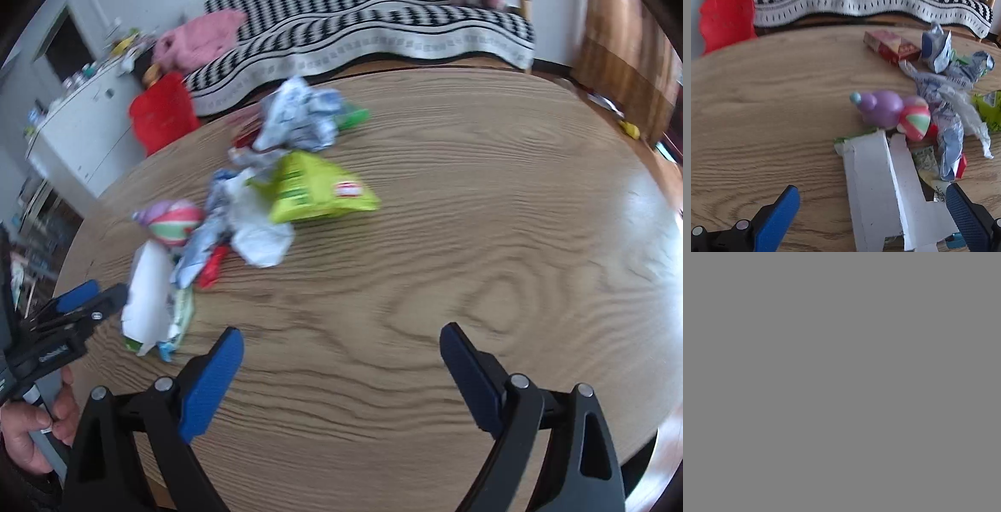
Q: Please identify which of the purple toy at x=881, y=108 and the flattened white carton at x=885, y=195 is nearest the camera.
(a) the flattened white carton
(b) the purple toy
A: (a) the flattened white carton
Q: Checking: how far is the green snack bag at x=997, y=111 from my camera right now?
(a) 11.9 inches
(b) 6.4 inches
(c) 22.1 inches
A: (b) 6.4 inches
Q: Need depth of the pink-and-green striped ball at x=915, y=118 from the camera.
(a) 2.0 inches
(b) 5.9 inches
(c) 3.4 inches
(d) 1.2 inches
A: (b) 5.9 inches
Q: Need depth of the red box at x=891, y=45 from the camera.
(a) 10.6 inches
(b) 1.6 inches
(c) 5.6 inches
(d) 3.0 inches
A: (a) 10.6 inches
